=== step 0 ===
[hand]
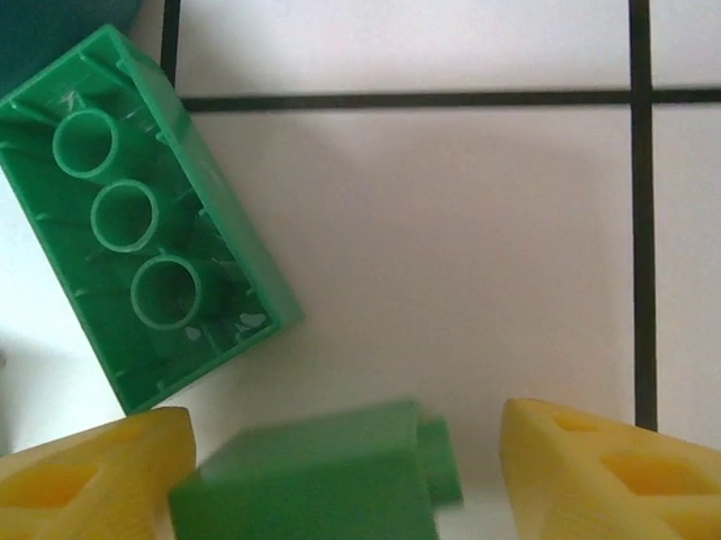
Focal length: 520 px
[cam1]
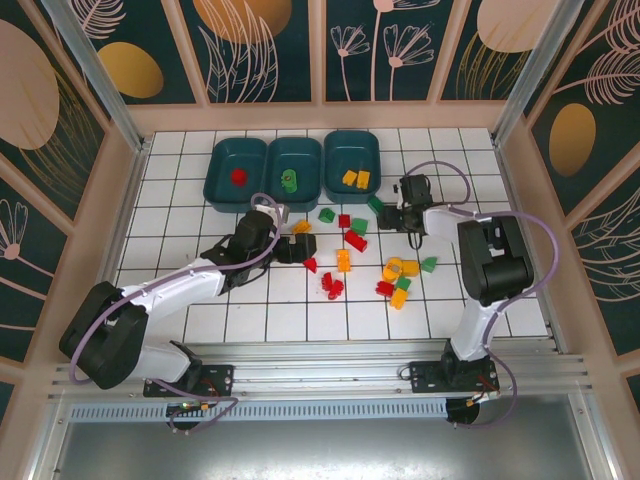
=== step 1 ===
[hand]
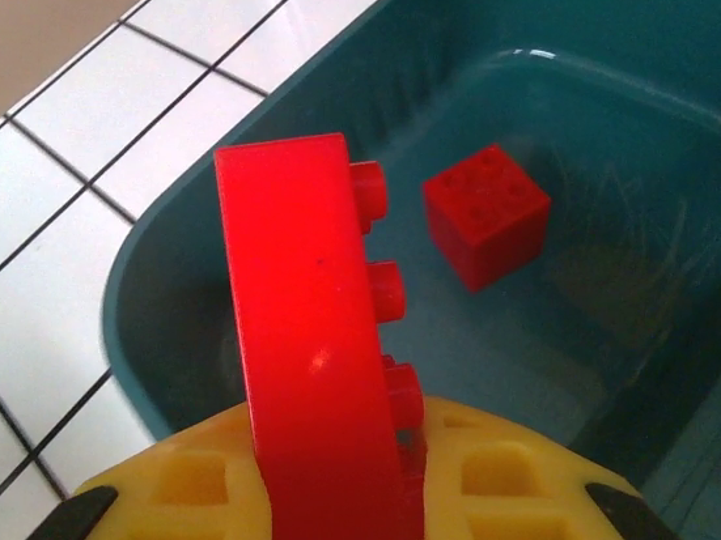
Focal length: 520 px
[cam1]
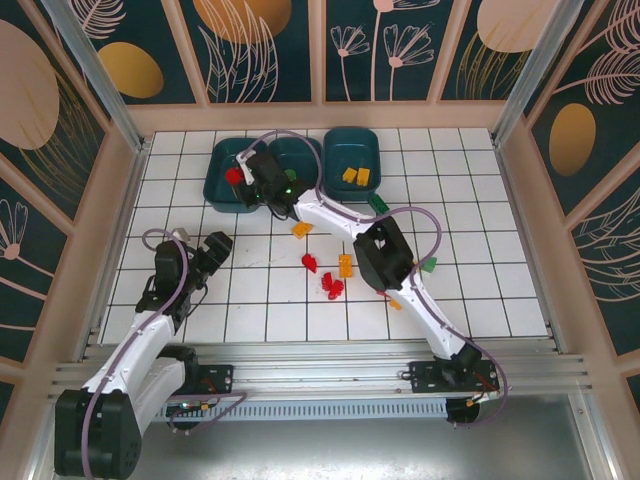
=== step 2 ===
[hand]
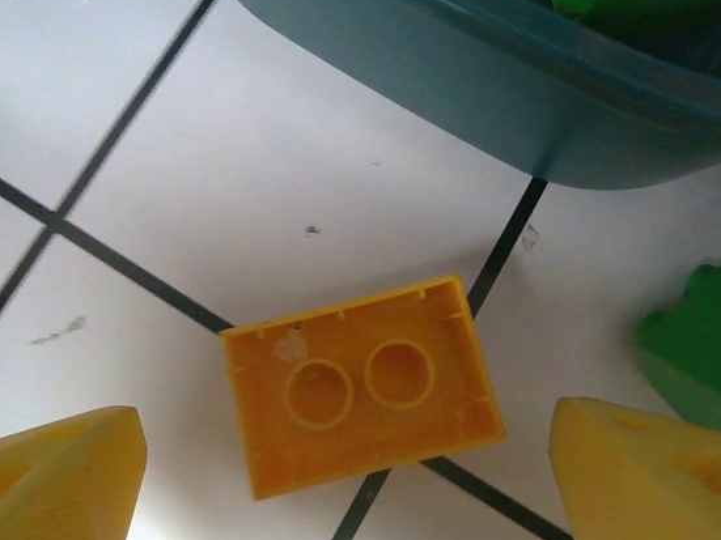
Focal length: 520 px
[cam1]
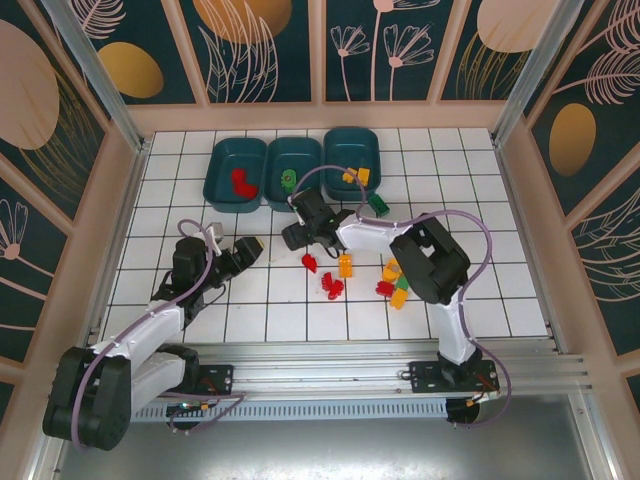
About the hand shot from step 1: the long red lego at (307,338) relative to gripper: left 5 mm, up 29 mm, back 11 mm
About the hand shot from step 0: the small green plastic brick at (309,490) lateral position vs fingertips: left 5 mm
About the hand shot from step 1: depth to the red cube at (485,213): 175 mm
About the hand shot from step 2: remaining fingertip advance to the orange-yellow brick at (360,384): 9 mm
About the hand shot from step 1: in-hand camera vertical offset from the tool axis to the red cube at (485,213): up 2 mm
